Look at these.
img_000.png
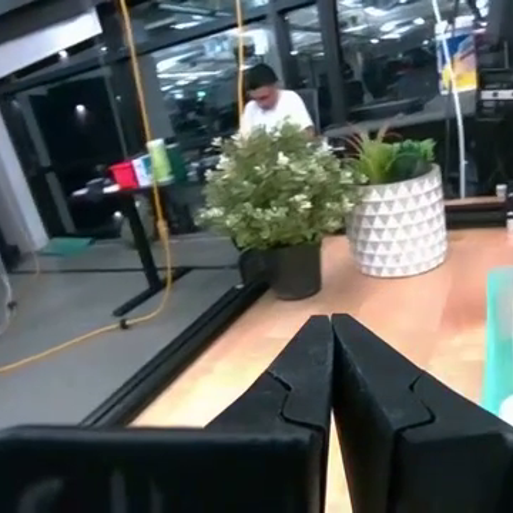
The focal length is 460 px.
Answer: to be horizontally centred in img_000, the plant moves left.
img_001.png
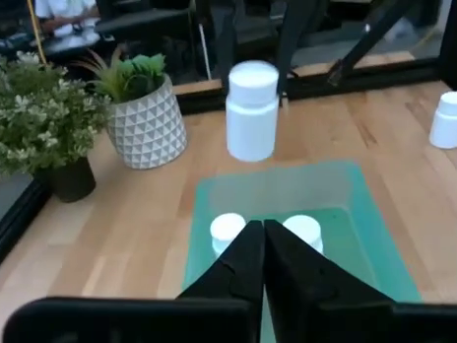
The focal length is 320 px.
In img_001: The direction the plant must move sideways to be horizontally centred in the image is right.
